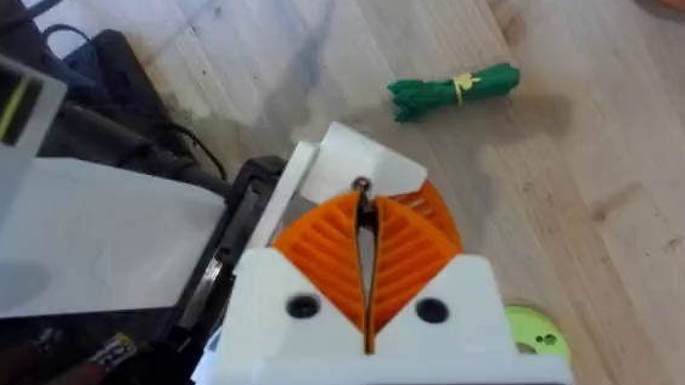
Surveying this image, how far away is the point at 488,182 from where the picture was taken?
37.8cm

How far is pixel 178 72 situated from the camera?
0.407 meters

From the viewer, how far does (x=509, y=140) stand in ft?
1.210

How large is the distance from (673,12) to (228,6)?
35.8 cm

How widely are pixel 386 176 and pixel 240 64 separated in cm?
23.9

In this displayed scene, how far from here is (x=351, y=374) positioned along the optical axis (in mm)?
93

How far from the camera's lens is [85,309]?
0.547 feet

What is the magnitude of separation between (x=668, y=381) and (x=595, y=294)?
0.334 feet

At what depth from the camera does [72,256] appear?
0.156 meters

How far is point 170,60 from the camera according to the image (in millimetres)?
406

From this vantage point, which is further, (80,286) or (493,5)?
(493,5)

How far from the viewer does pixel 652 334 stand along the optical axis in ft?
1.237

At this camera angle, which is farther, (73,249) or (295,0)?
(295,0)

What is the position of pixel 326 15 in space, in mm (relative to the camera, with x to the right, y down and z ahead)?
(-13, -150, 375)

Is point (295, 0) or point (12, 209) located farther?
point (295, 0)

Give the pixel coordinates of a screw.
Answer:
(361, 193)

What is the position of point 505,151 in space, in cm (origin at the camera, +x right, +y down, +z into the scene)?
(13.7, -3.5, 37.1)

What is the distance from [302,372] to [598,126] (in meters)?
0.351
